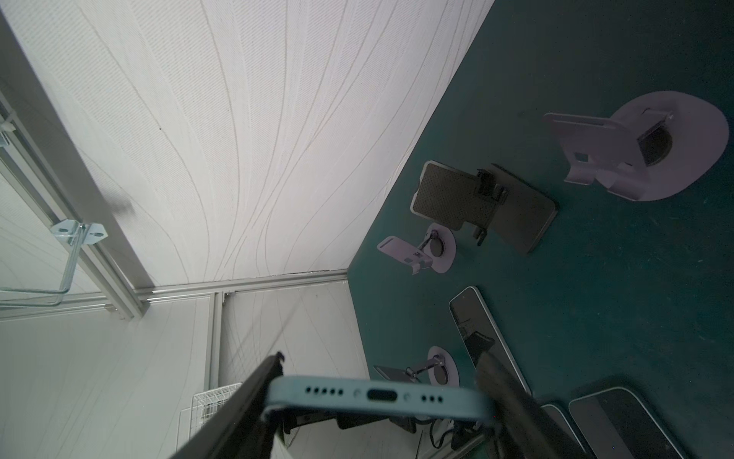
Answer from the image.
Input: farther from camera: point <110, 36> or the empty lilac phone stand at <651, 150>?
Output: Point <110, 36>
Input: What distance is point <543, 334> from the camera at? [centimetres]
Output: Roughly 30.5 cm
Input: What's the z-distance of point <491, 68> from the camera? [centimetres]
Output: Roughly 37.1 cm
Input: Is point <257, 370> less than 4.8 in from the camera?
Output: Yes
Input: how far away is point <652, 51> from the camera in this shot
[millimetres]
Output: Roughly 223 mm
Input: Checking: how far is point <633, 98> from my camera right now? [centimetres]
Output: Roughly 23.3 cm
